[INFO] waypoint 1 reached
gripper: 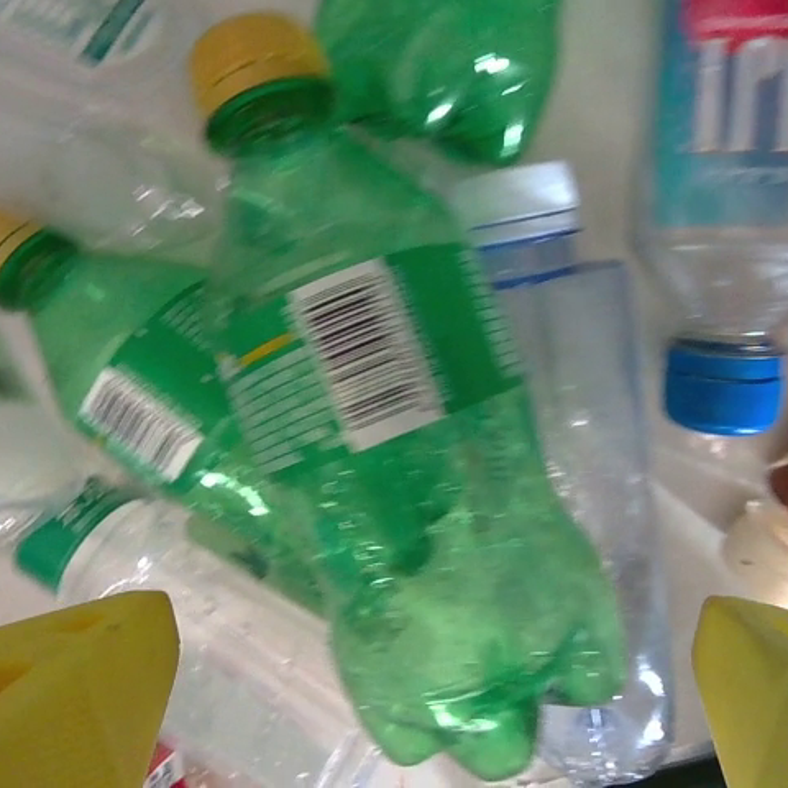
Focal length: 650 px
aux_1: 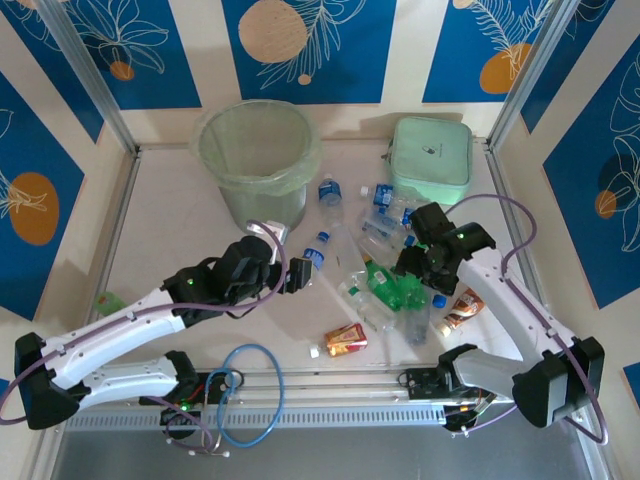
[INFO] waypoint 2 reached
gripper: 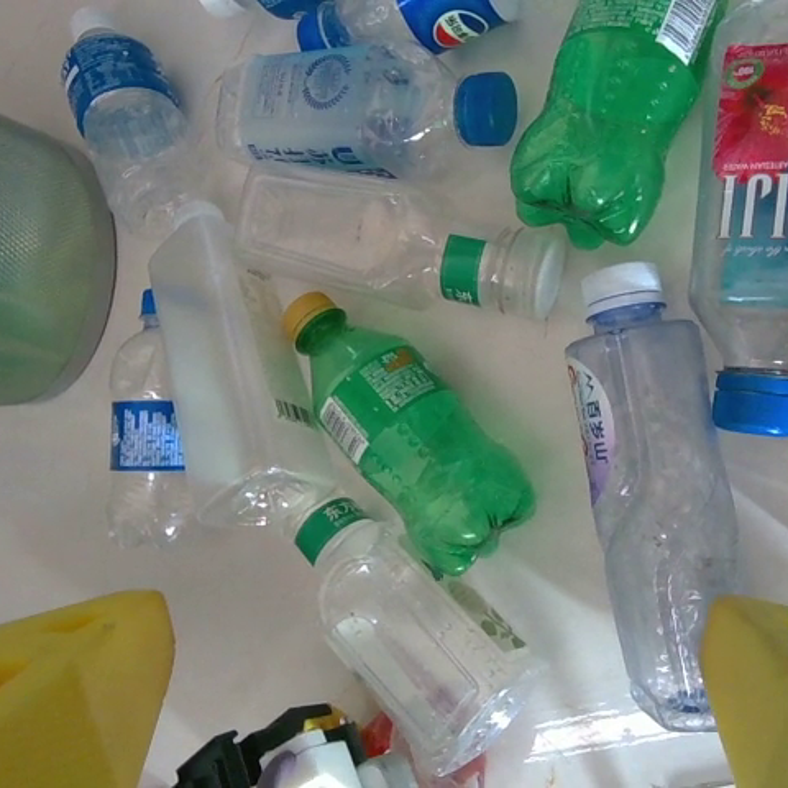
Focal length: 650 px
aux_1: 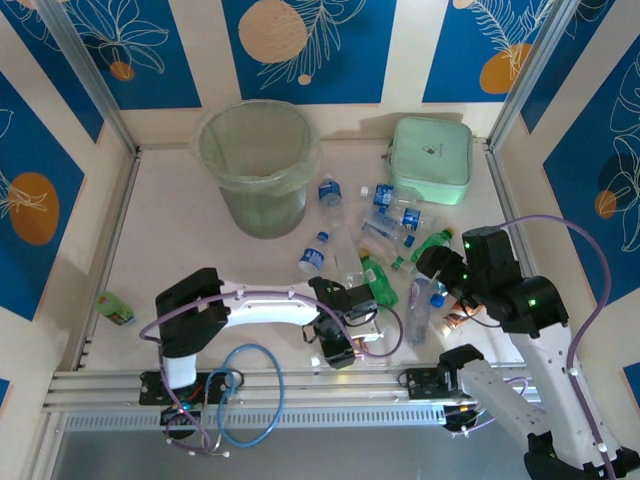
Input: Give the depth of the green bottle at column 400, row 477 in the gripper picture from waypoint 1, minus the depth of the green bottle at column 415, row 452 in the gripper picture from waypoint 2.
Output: -169mm
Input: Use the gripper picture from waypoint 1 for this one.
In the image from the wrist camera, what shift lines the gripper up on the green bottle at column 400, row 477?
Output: Left: 7mm; up: 6mm
